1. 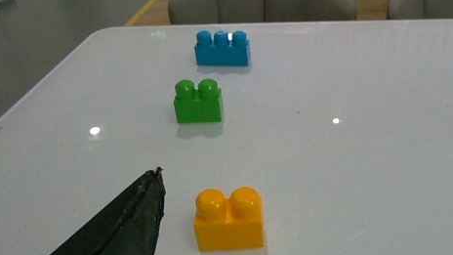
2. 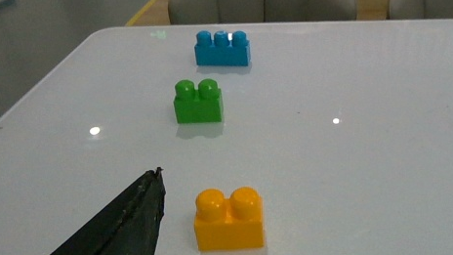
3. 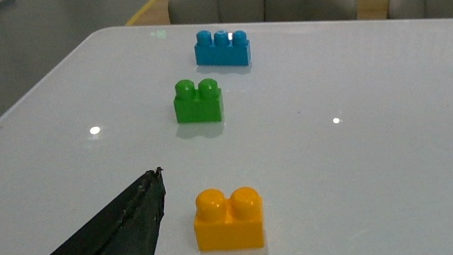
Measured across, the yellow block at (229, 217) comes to 6.3 cm.
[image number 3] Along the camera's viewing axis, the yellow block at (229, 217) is 35.7 cm out.
